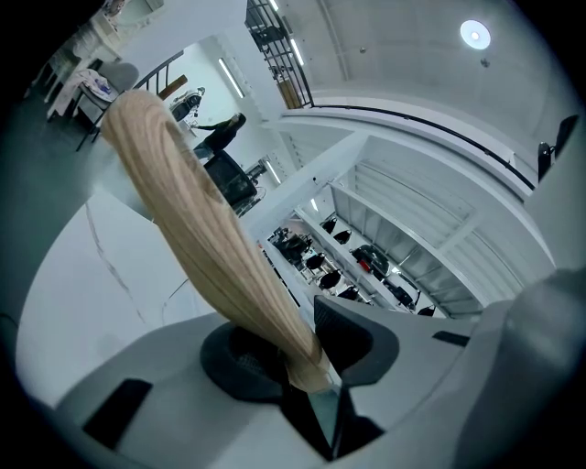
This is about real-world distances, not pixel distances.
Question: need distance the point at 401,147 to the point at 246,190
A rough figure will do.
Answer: 165 cm.

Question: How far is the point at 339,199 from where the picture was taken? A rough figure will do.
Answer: 142 cm.

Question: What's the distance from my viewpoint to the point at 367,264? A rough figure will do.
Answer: 78 cm.

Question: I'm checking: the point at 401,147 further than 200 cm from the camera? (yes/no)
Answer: No.

